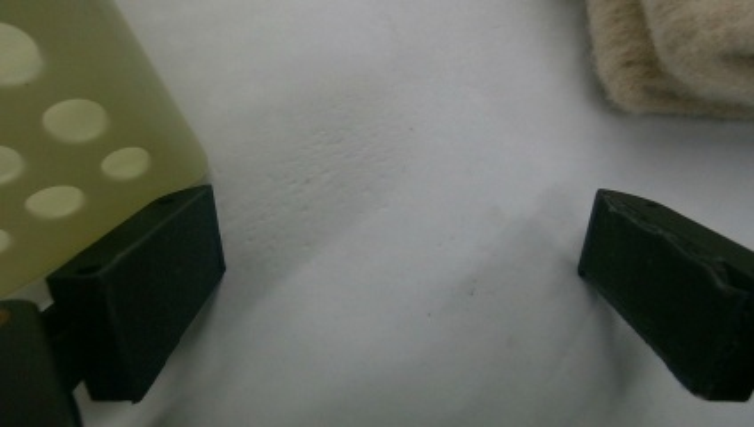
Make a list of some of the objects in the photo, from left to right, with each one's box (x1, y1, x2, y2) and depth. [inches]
1. green polka dot box: [0, 0, 206, 297]; 2.9 in
2. beige folded towel: [587, 0, 754, 119]; 4.1 in

